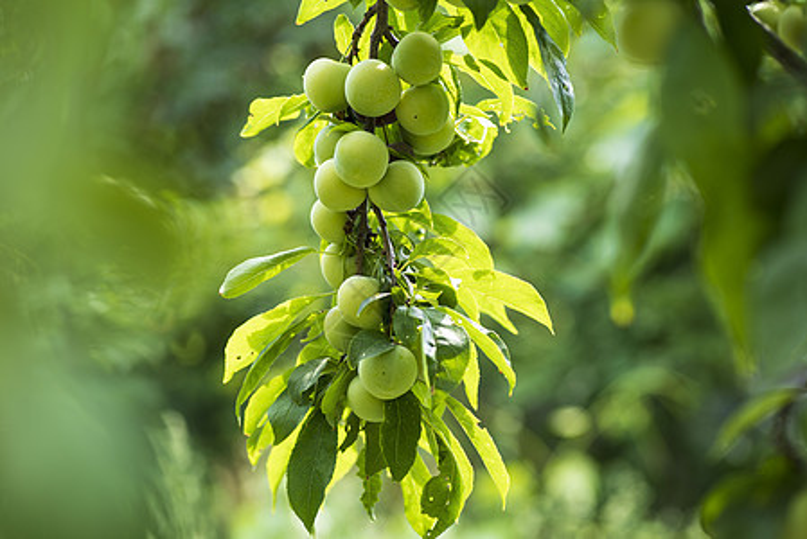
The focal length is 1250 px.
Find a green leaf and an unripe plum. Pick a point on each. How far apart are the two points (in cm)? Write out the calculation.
Green leaf: at (311, 468), depth ~ 67.7 cm
Unripe plum: at (372, 88), depth ~ 66.8 cm
Difference across the image ~ 20.6 cm
Depth difference = 67.7 - 66.8 = 0.9 cm
Distance = sqrt(difference across the image**2 + depth difference**2) = sqrt(20.6**2 + 0.9**2) = 20.6 cm
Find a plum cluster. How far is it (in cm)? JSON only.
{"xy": [372, 184], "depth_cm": 68.3}
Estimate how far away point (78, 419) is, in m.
0.353
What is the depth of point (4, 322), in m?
0.356
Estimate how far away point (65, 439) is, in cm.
35.0
